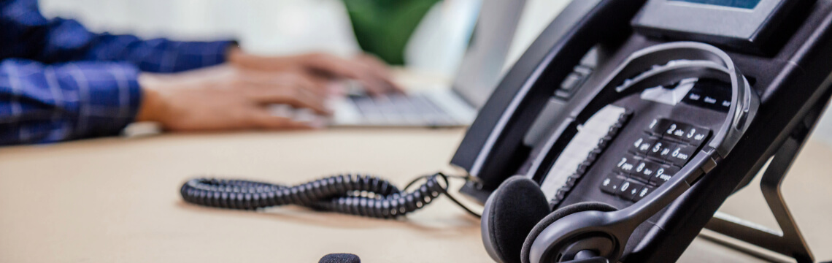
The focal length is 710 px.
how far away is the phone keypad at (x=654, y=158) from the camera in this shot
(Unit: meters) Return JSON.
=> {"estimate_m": 0.417}
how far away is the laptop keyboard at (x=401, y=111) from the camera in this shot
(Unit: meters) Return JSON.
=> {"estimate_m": 0.882}
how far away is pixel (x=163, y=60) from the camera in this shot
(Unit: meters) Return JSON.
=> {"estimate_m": 1.161}
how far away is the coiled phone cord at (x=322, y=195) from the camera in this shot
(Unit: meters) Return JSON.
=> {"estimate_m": 0.508}
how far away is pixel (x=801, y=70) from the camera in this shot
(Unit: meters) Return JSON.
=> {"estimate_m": 0.398}
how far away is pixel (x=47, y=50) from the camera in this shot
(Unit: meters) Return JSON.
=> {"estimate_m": 0.997}
